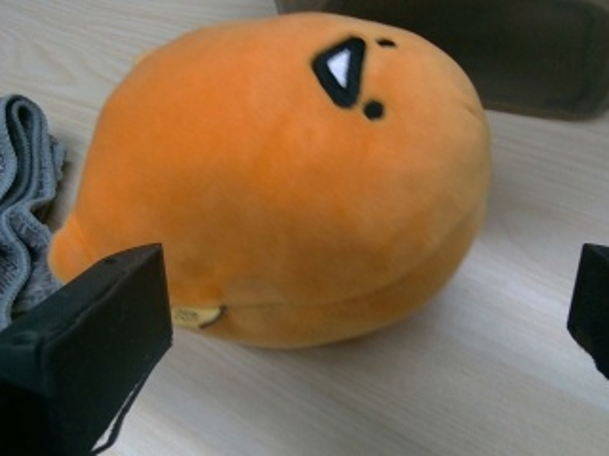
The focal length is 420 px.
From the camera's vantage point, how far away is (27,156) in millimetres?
227

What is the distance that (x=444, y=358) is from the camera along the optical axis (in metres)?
0.166

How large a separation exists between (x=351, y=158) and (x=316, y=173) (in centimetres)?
1.0

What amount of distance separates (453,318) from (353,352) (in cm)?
4.6

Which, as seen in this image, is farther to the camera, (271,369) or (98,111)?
(98,111)

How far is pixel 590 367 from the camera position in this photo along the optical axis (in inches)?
6.14

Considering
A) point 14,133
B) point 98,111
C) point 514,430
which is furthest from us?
point 98,111

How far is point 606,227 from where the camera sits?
0.185 m

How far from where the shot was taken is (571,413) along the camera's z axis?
0.149 meters

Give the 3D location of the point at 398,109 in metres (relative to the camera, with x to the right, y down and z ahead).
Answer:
(0.026, -0.033, 0.113)

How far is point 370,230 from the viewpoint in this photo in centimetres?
11.1

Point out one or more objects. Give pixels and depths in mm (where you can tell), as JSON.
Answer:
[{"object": "toy", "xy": [282, 179], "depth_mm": 111}, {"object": "box", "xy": [520, 48]}]

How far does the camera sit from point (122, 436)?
168mm

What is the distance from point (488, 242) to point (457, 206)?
8.5 centimetres

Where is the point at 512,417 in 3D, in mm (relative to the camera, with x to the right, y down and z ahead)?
(79, 72, 151)

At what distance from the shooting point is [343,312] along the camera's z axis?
0.129 m

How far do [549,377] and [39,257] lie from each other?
0.233 m

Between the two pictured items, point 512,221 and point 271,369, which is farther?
point 512,221
